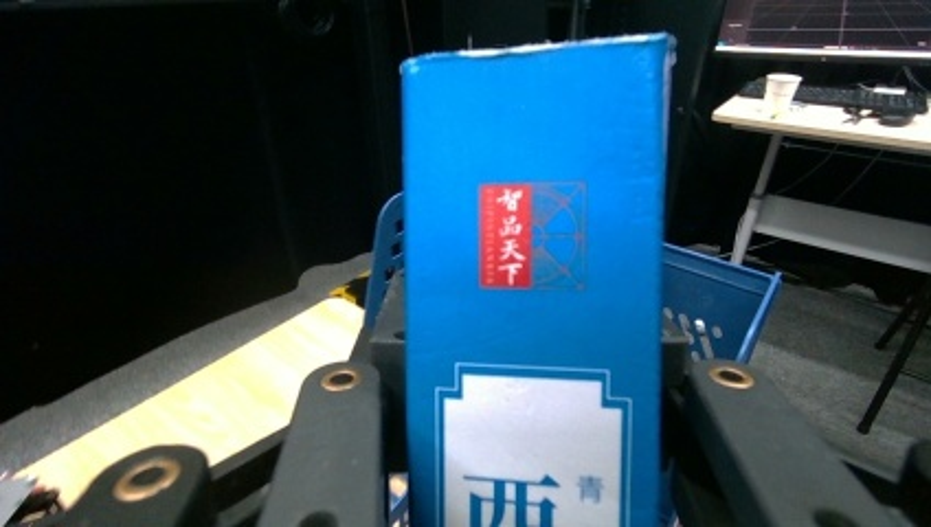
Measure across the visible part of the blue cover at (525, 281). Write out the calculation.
Real size ≈ 3.4 cm
Edge pixels: (407, 281), (659, 281)
Apparent size = 659 - 407 = 252 px
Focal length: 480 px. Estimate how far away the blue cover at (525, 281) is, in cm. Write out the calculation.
Distance = focal length · real size / apparent size = 480 · 3.4 / 252 = 6.5 cm
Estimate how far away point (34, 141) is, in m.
1.036
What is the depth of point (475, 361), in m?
0.068
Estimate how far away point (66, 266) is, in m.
1.168
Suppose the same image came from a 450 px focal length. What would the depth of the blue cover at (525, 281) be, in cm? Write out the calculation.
Distance = focal length · real size / apparent size = 450 · 3.4 / 252 = 6.1 cm
